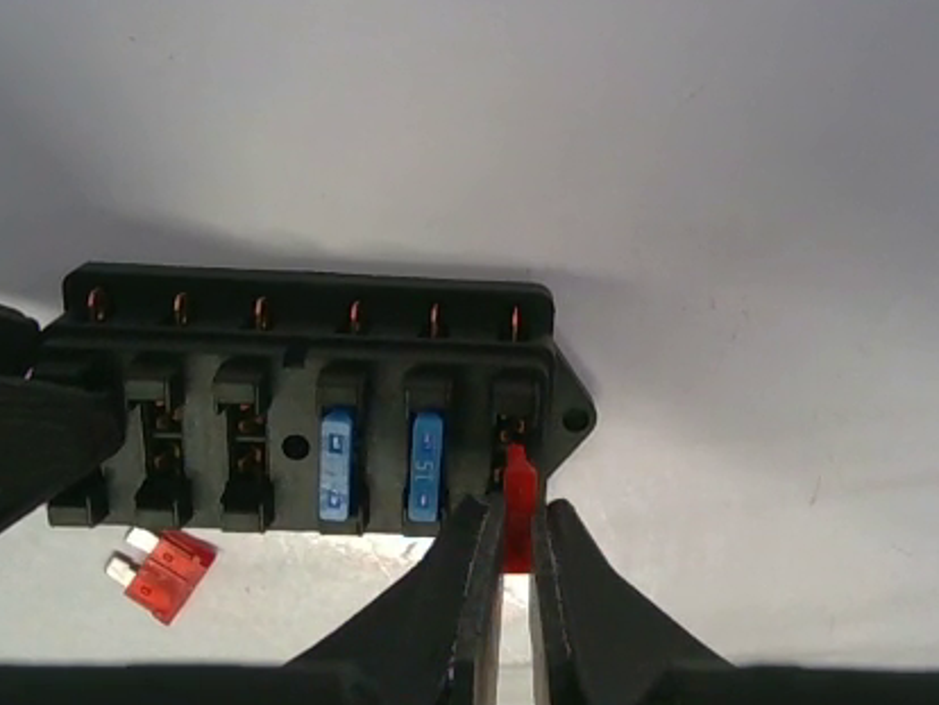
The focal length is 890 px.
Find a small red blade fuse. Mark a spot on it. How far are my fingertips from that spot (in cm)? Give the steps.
Where the fingertips would meet: at (498, 517), depth: about 14.9 cm
Small red blade fuse: at (522, 493), depth: about 14.7 cm
Forward = object depth - fingertip depth = 14.7 - 14.9 = -0.2 cm
Right of the fingertips: about 0.4 cm
Down from the fingertips: about -0.4 cm
Distance = sqrt(forward^2 + right^2 + down^2) = sqrt((-0.2)^2 + 0.4^2 + (-0.4)^2) = 0.6 cm
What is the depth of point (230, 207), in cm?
17.3
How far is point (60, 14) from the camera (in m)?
0.160
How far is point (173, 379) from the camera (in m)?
0.158
